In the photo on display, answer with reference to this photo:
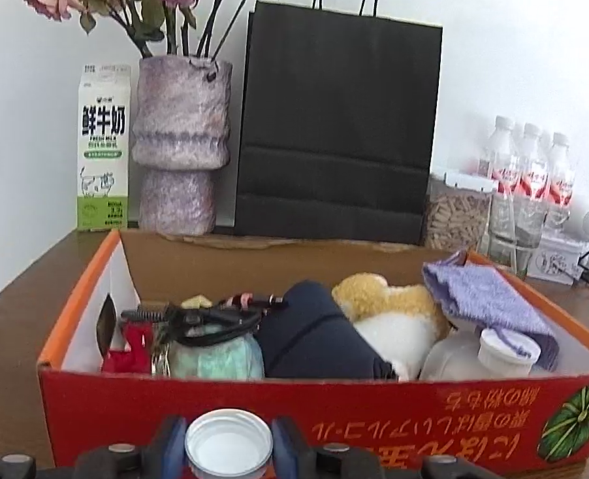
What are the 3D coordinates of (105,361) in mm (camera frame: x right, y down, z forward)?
(-100, 64, 239)

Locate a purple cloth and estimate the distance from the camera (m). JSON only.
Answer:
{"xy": [490, 301], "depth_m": 0.320}

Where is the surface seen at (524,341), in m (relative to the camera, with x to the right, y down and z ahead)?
(0.152, 0.061, 0.288)

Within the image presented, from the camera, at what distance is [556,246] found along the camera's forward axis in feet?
2.187

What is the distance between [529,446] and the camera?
0.237 m

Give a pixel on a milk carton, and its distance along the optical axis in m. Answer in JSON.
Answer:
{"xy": [102, 148], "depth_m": 0.614}

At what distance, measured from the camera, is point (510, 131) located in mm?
722

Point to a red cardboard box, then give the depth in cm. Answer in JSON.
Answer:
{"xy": [366, 425], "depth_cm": 20.5}

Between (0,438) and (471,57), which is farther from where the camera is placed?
(471,57)

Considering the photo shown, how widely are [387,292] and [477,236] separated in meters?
0.386

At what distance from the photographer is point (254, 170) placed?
0.627 m

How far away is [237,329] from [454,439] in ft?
0.430

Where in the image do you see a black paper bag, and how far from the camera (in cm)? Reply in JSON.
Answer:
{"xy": [335, 125], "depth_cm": 62.6}

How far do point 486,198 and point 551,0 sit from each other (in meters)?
0.414

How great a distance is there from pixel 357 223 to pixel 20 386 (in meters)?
0.479

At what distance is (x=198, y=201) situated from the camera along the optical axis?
64.8 cm

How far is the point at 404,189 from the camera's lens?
646 mm

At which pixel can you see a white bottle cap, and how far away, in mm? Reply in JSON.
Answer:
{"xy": [228, 446], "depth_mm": 129}

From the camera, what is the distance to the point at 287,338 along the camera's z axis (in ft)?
0.931

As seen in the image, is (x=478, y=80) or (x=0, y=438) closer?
(x=0, y=438)

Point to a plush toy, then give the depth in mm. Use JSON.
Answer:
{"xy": [390, 320], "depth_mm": 319}

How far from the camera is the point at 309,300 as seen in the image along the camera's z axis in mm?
306

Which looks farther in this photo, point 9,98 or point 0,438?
point 9,98
